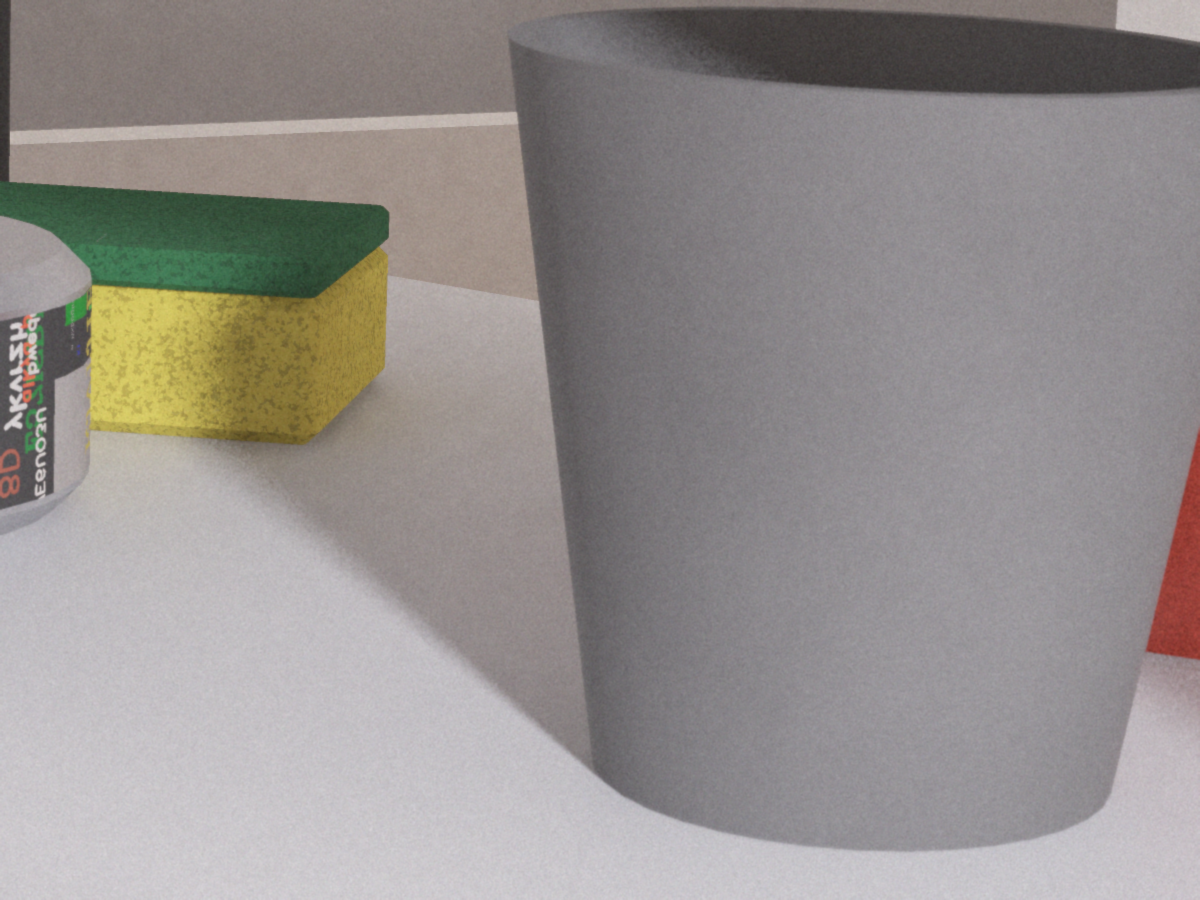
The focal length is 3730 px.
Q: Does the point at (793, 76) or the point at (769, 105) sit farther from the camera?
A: The point at (793, 76) sits farther back.
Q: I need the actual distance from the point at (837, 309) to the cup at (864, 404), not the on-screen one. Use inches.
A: Roughly 0.4 inches.
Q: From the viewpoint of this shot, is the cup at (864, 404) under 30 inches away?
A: Yes
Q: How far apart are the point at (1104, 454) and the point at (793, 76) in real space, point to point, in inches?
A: I get 3.0 inches.
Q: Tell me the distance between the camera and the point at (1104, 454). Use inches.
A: The point at (1104, 454) sits about 14.6 inches away.
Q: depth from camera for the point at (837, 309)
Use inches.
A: That's 14.1 inches.
